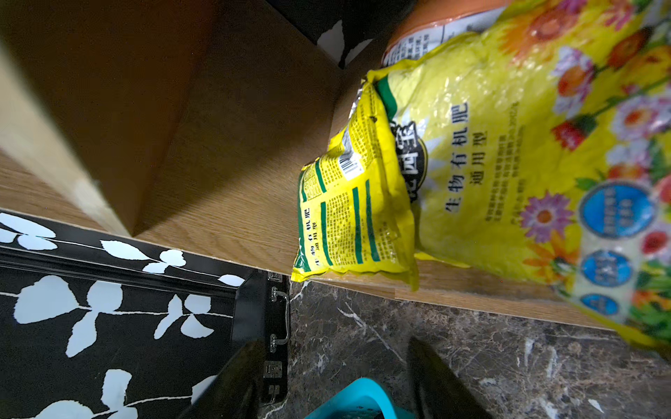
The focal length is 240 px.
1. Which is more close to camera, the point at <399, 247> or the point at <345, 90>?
The nearer one is the point at <399, 247>.
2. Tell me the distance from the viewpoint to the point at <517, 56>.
Around 8.6cm.
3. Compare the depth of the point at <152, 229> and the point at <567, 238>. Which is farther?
The point at <152, 229> lies farther out.
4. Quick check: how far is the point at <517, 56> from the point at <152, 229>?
It comes to 22.4cm.
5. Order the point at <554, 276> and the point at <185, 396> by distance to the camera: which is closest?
It looks like the point at <554, 276> is nearer.
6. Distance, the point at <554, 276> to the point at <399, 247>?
About 5.9cm, straight-line.
